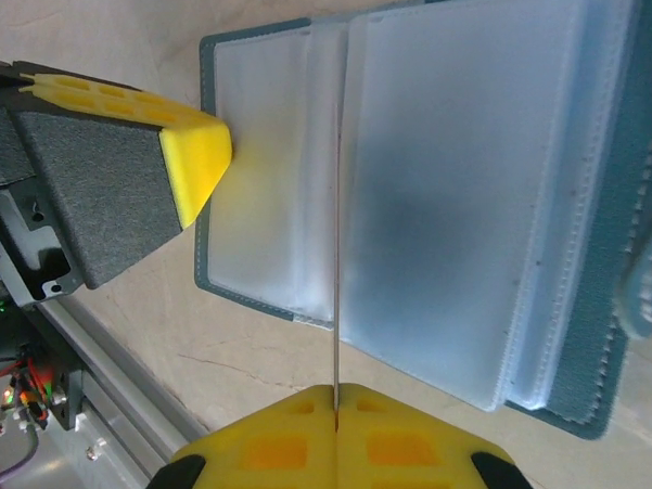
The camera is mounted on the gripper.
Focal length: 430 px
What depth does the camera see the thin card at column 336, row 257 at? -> 5.2 inches
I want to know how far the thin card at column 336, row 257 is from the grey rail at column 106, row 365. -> 9.1 inches
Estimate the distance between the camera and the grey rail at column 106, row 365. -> 11.3 inches
